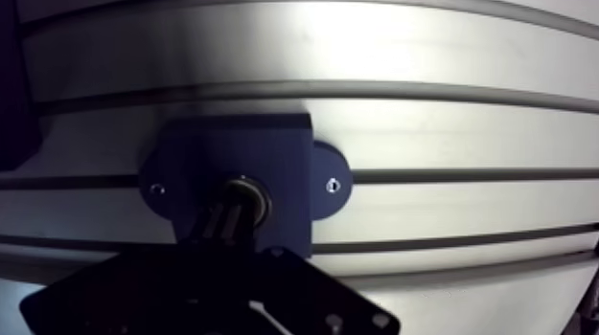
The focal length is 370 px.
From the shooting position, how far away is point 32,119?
17.7cm

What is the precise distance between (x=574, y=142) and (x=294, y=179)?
0.19 m

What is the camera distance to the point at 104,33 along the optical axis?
0.17 m

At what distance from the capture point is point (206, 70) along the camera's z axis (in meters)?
0.18

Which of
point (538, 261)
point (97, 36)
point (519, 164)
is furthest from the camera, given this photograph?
point (538, 261)

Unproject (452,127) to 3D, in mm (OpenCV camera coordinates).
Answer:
(86, -23, 193)

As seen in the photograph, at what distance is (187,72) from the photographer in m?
0.18

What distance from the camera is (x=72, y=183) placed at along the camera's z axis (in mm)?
206

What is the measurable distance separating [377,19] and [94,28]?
0.15 metres

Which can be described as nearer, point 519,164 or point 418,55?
point 418,55

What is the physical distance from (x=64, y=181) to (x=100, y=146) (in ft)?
0.15

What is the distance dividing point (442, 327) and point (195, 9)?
0.889 ft

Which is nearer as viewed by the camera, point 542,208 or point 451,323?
point 542,208

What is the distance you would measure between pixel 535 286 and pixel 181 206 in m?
0.26

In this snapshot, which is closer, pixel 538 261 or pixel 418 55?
pixel 418 55

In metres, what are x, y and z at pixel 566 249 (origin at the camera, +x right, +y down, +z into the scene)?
(0.219, 0.065, 0.237)

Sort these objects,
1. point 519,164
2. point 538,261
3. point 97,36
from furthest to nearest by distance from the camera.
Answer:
1. point 538,261
2. point 519,164
3. point 97,36

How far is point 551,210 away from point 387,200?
13.1cm

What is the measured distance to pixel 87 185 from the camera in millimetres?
207

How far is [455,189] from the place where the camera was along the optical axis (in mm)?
210

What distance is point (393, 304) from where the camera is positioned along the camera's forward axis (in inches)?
9.27

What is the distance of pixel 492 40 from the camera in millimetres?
171

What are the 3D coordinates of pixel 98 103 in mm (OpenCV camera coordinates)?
(-115, -37, 186)
